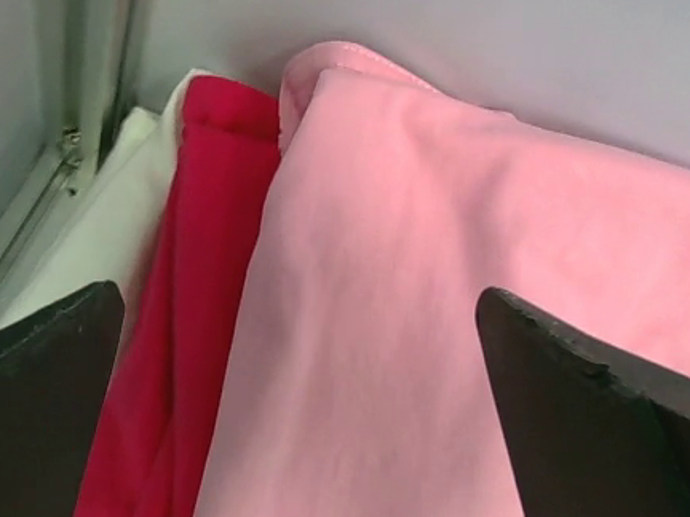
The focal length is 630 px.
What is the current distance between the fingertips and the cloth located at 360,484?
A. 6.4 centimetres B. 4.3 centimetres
A.

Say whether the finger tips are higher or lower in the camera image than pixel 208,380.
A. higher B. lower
A.

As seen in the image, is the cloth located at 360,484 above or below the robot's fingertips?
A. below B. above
A.

